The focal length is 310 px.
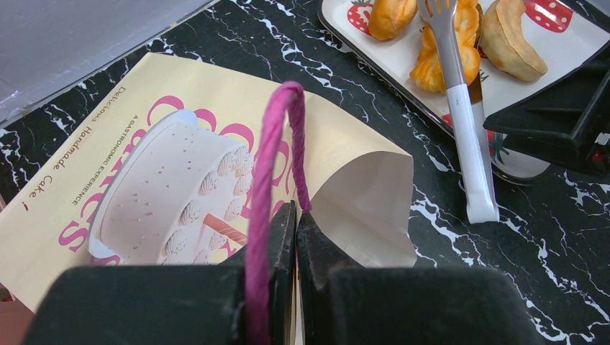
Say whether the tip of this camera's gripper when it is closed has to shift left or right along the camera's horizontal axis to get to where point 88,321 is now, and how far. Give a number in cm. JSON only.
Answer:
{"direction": "left", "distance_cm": 1.9}

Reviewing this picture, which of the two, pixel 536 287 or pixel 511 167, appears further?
pixel 511 167

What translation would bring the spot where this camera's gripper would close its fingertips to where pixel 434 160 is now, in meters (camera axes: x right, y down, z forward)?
(0.158, -0.036, 0.210)

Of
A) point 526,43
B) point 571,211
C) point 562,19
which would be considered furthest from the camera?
point 562,19

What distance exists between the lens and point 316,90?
0.388 metres

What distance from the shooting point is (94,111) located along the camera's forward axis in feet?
0.978

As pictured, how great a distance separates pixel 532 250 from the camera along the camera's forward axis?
32.8 centimetres

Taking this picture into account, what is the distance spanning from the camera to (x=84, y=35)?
37.6cm

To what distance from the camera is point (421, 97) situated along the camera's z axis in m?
0.377

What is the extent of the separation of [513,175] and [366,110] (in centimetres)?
17.8

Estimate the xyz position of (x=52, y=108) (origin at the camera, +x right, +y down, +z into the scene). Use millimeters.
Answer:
(-305, -82, 379)

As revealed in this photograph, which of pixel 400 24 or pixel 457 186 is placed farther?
pixel 400 24

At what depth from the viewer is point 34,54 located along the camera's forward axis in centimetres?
36.0

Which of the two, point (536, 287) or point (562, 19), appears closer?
point (536, 287)

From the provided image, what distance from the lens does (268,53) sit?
405mm

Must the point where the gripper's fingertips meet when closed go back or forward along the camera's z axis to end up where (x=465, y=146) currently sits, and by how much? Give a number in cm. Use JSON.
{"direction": "forward", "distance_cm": 15.2}

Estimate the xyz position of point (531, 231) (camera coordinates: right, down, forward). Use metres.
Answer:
(0.252, 0.061, 0.334)

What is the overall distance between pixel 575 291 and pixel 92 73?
608 millimetres

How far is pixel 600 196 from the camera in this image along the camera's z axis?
0.347 meters

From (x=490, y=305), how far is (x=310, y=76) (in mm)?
388

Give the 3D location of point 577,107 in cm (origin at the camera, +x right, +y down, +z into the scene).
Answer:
(22.2, -5.4, 24.4)

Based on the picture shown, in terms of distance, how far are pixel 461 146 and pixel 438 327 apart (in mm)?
315

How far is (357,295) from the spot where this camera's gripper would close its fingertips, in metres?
0.118

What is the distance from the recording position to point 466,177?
0.305 m

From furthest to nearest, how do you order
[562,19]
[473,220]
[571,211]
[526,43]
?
[562,19] > [526,43] > [571,211] > [473,220]

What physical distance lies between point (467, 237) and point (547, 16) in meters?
0.335
